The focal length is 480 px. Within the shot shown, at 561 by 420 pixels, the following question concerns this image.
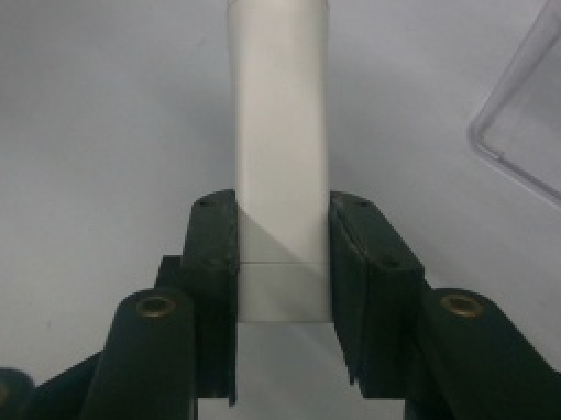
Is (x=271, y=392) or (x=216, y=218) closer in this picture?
(x=216, y=218)

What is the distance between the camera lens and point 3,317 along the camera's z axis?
14.7 centimetres

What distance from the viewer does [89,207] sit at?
15.7 cm

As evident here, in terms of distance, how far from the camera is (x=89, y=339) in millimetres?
143

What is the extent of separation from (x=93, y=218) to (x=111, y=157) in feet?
0.076

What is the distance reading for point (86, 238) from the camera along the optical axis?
154 millimetres

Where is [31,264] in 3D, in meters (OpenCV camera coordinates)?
(-0.083, 0.018, 0.152)

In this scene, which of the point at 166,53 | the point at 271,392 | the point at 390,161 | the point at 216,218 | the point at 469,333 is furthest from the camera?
the point at 166,53

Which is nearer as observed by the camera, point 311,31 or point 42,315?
point 311,31

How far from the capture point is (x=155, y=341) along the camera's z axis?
0.060 metres

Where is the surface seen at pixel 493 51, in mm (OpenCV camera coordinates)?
(72, -54, 168)

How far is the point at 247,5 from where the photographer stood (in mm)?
86

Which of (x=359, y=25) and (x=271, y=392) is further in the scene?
(x=359, y=25)

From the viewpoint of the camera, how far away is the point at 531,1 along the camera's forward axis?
174mm

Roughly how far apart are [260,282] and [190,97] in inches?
3.97

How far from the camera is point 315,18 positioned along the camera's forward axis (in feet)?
0.288

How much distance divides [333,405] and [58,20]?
17.6cm

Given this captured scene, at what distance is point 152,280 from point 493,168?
11.1cm

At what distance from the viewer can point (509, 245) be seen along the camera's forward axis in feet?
0.478

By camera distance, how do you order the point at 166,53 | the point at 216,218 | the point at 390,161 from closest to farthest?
the point at 216,218, the point at 390,161, the point at 166,53

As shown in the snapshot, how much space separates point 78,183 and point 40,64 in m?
0.057

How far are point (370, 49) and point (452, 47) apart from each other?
27mm

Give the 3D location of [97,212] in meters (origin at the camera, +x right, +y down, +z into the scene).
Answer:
(-0.062, 0.001, 0.157)
